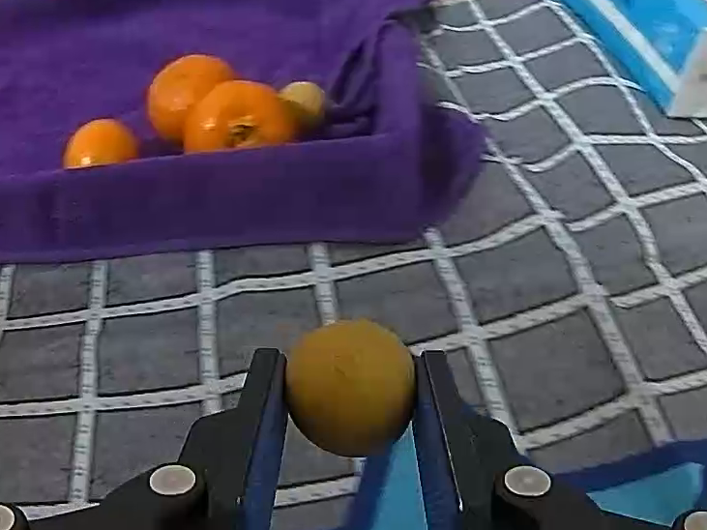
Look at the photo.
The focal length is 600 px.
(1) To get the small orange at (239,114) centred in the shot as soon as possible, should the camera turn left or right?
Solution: left
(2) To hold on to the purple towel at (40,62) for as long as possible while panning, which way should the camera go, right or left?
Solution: left
